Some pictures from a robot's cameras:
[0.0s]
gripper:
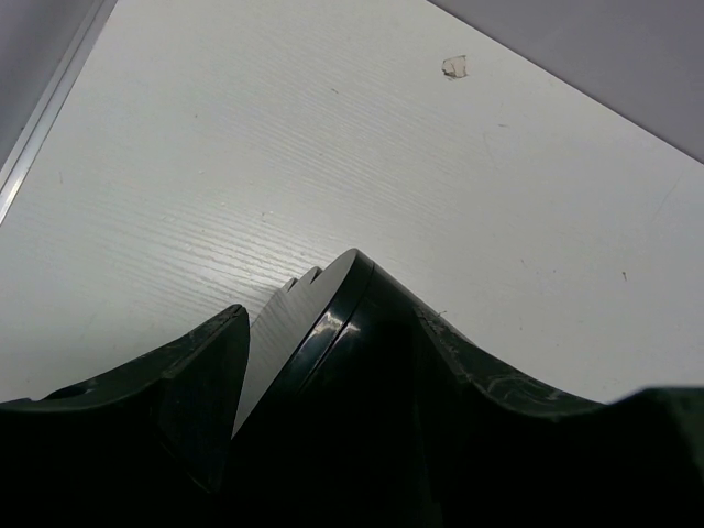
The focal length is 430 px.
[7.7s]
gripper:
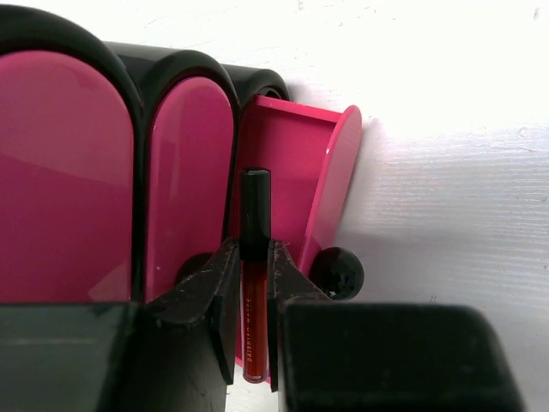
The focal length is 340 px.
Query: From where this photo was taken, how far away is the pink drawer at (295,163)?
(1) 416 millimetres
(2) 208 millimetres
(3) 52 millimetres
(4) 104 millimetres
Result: (2) 208 millimetres
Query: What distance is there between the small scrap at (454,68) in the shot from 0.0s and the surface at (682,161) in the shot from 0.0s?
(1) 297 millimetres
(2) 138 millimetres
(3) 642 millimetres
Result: (1) 297 millimetres
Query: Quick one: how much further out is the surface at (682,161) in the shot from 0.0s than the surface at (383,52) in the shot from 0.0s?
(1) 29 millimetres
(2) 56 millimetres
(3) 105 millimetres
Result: (3) 105 millimetres
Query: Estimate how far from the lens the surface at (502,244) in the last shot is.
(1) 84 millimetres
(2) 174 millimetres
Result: (2) 174 millimetres
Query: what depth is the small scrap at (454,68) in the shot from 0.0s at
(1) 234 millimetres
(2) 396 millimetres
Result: (2) 396 millimetres
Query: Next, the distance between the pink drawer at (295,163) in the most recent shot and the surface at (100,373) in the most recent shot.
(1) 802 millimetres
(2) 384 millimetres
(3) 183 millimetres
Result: (3) 183 millimetres
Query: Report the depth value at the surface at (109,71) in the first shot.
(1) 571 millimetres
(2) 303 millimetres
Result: (2) 303 millimetres
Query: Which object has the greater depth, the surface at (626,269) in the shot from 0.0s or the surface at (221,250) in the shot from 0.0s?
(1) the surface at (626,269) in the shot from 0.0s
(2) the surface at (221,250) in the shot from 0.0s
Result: (1) the surface at (626,269) in the shot from 0.0s
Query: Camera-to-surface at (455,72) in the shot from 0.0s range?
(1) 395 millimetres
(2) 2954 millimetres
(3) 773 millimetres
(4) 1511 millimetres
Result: (1) 395 millimetres
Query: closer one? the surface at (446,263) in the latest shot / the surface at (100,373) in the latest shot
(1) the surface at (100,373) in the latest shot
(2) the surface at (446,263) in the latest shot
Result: (1) the surface at (100,373) in the latest shot
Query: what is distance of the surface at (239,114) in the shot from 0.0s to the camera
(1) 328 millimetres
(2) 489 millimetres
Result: (1) 328 millimetres
